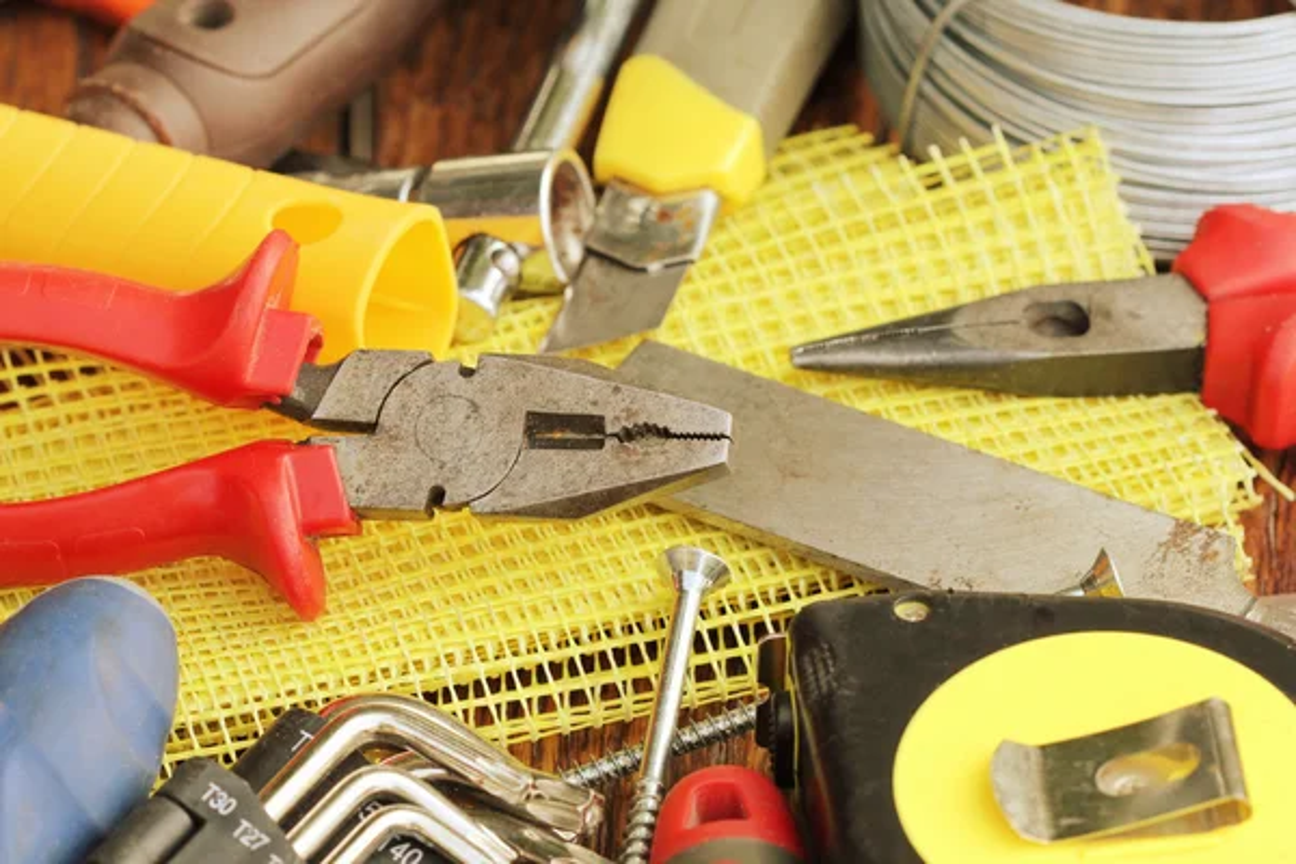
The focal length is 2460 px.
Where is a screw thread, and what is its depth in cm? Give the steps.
Pixel: (677, 746)
Edge pixels: (567, 780), (754, 716)
Size in pixels = √((754 - 567)² + (780 - 716)²) = 198 px
Physical size ≈ 3.1 cm
Distance from the camera = focal length × physical size / size in pixels = 2460 × 3.1 / 198 = 38.5 cm
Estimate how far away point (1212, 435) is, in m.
0.403
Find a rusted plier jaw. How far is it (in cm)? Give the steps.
Pixel: (502, 435)
Edge pixels: (277, 409), (726, 448)
Size in pixels = √((726 - 277)² + (448 - 409)²) = 451 px
Physical size ≈ 6.8 cm
Distance from the camera = focal length × physical size / size in pixels = 2460 × 6.8 / 451 = 37.1 cm
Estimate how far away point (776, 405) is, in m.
0.401
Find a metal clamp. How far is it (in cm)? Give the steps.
Pixel: (1126, 778)
Edge pixels: (994, 795), (1240, 765)
Size in pixels = √((1240 - 994)² + (795 - 765)²) = 248 px
Physical size ≈ 3.3 cm
Distance from the camera = focal length × physical size / size in pixels = 2460 × 3.3 / 248 = 32.7 cm
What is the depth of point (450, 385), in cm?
37.8
